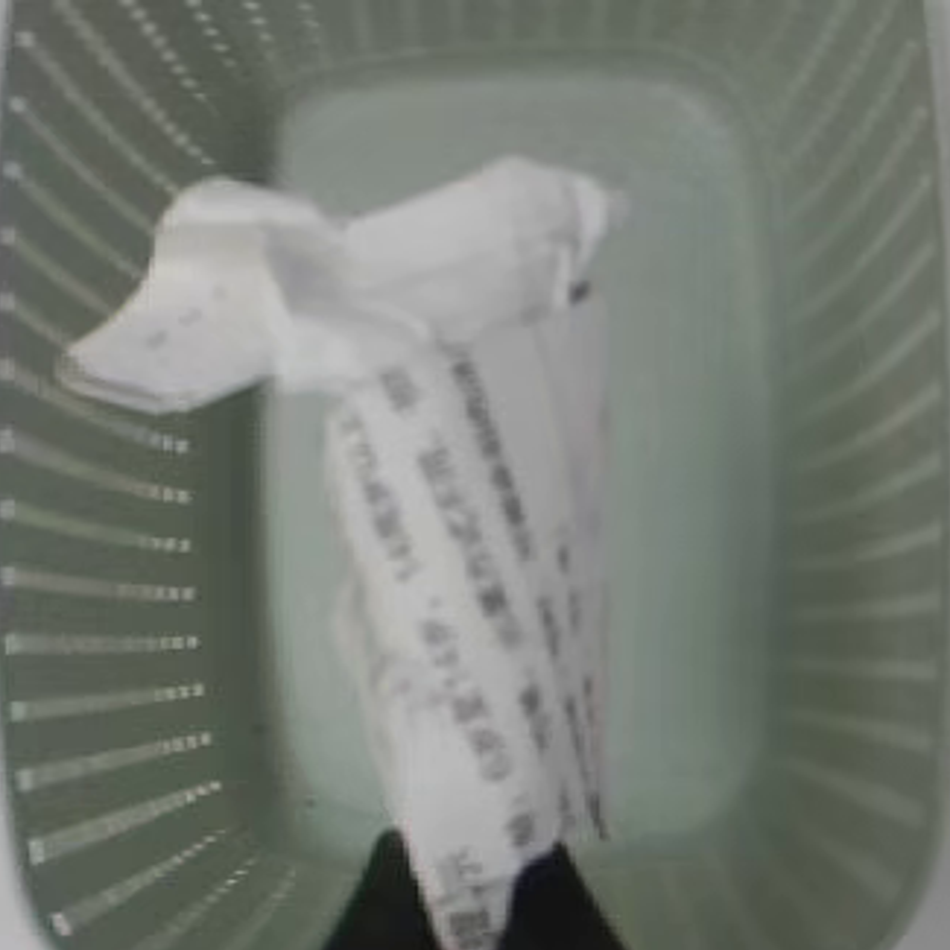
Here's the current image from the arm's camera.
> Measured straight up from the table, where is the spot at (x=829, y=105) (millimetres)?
about 39mm
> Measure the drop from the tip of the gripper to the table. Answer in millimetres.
about 183mm
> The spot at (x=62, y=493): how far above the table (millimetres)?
about 62mm
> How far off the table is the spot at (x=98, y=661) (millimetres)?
about 54mm
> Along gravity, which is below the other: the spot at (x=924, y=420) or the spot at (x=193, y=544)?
the spot at (x=193, y=544)
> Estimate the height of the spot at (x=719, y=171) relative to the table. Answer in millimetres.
about 0mm
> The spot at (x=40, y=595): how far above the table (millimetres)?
about 68mm
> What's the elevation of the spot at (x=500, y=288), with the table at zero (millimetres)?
about 194mm
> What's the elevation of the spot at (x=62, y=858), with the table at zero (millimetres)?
about 75mm
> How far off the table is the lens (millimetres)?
about 304mm
